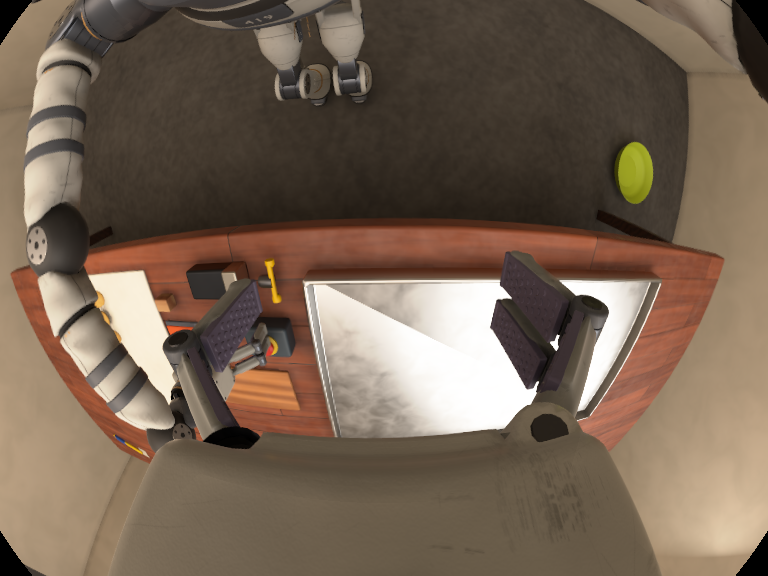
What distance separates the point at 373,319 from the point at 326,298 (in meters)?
0.09

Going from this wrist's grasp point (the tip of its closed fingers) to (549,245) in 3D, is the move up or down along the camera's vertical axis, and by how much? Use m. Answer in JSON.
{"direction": "up", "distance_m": 0.080}

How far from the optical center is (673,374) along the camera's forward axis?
1.17 m

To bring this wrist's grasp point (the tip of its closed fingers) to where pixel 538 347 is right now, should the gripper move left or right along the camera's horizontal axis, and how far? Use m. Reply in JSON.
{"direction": "right", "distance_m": 0.065}

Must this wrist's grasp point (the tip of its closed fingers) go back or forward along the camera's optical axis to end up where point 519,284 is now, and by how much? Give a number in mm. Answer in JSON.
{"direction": "back", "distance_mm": 22}

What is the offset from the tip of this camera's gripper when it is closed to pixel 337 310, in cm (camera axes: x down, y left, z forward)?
(3.7, 7.9, 34.4)

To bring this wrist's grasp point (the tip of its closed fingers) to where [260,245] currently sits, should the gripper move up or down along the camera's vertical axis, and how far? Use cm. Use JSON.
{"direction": "up", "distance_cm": 7.4}

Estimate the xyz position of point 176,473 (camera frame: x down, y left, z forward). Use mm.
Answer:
(28, 32, 26)

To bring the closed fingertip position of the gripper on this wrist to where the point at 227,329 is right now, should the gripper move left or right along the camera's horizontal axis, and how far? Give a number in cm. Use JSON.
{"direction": "left", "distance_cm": 6.1}

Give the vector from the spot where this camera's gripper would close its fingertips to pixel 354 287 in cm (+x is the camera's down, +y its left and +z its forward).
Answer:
(-0.3, 4.6, 32.3)

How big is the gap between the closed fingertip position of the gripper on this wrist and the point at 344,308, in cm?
35.0

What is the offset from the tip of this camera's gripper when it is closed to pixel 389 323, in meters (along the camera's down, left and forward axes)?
(0.061, -0.013, 0.359)

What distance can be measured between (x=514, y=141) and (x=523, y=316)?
4.139 ft

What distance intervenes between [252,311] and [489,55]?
137.2 centimetres

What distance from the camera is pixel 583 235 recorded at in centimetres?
42.9

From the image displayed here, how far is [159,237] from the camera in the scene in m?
0.44

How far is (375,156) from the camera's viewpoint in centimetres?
107.6

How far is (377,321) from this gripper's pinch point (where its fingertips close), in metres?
0.36

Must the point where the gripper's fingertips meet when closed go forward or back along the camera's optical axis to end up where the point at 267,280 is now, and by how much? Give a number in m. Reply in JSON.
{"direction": "forward", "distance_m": 0.288}

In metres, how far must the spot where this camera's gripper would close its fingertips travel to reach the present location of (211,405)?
0.09
